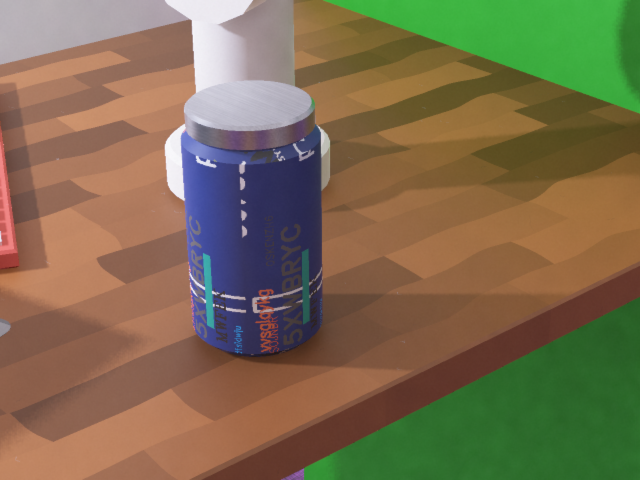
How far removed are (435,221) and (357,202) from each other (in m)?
0.063

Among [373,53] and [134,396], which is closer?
[134,396]

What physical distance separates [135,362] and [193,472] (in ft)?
0.364

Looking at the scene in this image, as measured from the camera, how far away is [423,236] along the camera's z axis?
0.858 metres

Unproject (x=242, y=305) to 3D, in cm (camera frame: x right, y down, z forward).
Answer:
(-4.4, 3.7, 70.2)

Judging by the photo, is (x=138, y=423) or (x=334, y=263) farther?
(x=334, y=263)

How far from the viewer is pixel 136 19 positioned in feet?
5.006

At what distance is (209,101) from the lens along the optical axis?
2.255ft

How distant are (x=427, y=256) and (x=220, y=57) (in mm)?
201

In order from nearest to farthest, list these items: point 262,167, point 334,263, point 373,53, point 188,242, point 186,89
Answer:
point 262,167, point 188,242, point 334,263, point 186,89, point 373,53

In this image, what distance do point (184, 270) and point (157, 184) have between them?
0.139 metres

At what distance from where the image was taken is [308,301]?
2.356 ft

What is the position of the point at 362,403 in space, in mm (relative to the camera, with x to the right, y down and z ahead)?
(24, 92, 688)

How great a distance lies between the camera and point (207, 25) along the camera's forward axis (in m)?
0.854

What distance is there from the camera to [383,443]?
1527 mm

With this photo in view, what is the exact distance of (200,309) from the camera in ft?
2.366

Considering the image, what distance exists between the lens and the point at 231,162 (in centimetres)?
66.1
